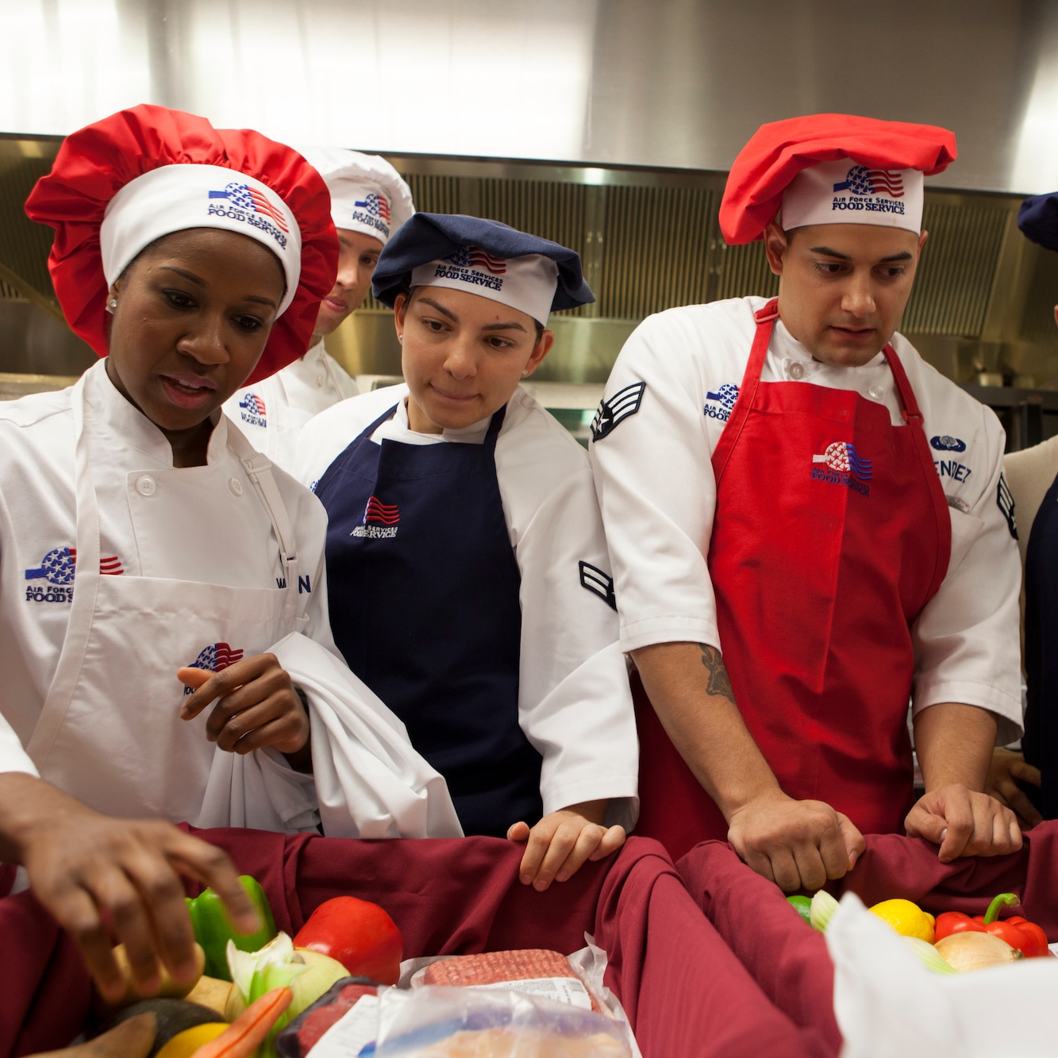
depth reading for the red chef hat at (178, 196): 43.9 in
camera range to the green bell pepper at (221, 928): 37.4 in
farther from lens, the red bell pepper at (999, 929) or the spot at pixel (813, 571): the spot at pixel (813, 571)
lens-to-packaged ground meat distance: 38.4 in
